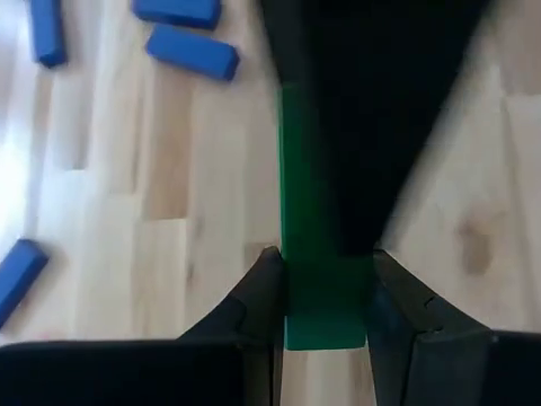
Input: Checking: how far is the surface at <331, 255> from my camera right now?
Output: around 9.4 cm
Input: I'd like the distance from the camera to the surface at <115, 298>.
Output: around 27.8 cm
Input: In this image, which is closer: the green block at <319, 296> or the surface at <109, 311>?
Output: the green block at <319, 296>
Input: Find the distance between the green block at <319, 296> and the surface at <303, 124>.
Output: around 4.4 cm
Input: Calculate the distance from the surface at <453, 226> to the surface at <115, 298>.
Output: around 24.6 cm
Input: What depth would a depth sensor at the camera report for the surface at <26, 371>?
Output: around 3.5 cm
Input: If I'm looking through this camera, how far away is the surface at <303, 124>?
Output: around 9.2 cm
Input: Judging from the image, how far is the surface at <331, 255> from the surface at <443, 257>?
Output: around 16.6 cm
